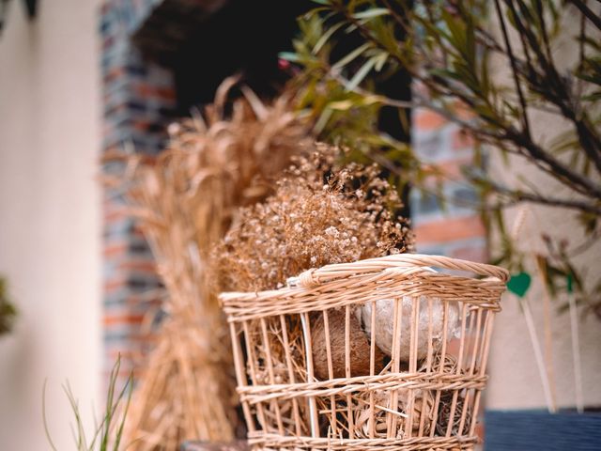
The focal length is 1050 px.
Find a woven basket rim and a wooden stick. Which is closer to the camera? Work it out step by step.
Woven basket rim: at (379, 268), depth ≈ 154.3 cm
Wooden stick: at (576, 350), depth ≈ 206.8 cm
Compare the depths: 154.3 < 206.8
Closer to the camera: woven basket rim
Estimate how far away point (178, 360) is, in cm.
276.6
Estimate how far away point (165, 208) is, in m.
2.85
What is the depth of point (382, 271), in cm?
155.6
